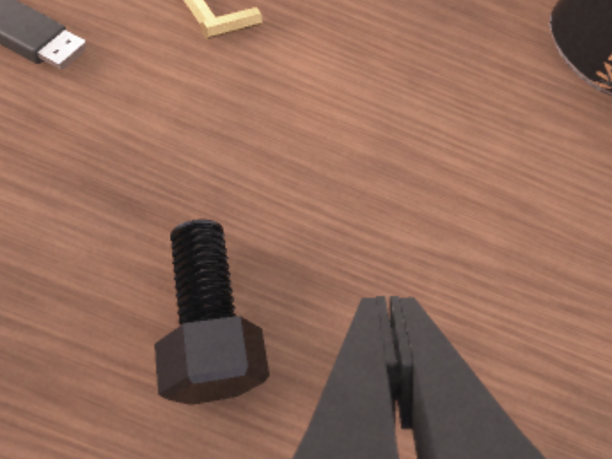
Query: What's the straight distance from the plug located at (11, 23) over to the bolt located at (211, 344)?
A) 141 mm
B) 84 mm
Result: A
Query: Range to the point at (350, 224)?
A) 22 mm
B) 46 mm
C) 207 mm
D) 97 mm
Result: C
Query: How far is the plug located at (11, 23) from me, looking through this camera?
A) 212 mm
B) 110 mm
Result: A
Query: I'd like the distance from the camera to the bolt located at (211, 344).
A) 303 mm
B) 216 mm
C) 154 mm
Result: C
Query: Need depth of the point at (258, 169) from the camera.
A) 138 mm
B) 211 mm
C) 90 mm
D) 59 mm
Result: B
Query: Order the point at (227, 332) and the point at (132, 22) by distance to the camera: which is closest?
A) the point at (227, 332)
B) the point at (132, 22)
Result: A
